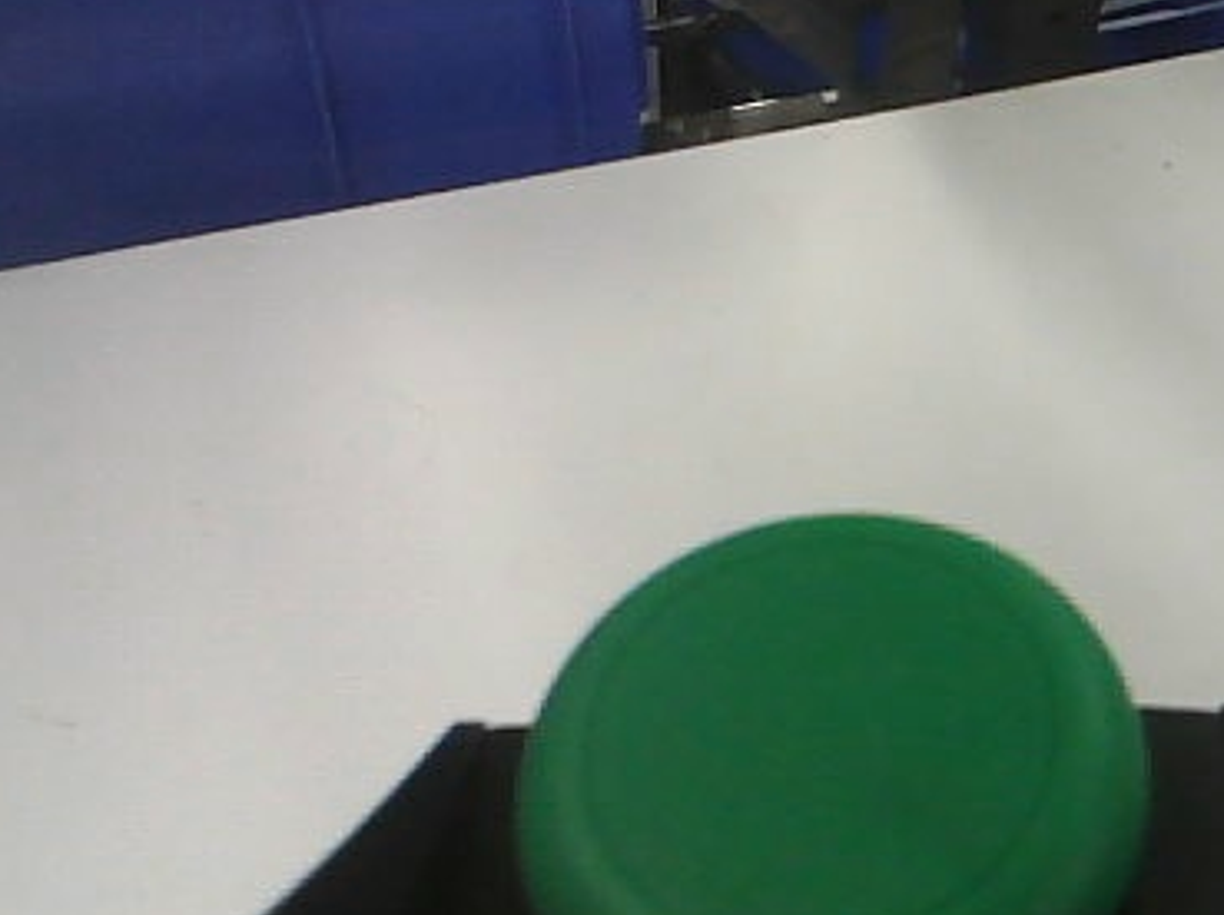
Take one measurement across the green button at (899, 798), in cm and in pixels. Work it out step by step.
Real span ≈ 3.7 cm
Edge pixels: (519, 798), (1146, 798)
Span in pixels = 1146 - 519 = 627 px
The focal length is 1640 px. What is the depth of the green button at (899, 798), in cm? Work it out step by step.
Depth = focal length × real span / span in pixels = 1640 × 3.7 / 627 = 9.7 cm
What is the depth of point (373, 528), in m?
0.498
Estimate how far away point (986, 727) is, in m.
0.098
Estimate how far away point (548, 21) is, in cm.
66.9
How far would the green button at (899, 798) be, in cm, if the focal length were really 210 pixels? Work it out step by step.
Depth = focal length × real span / span in pixels = 210 × 3.7 / 627 = 1.2 cm
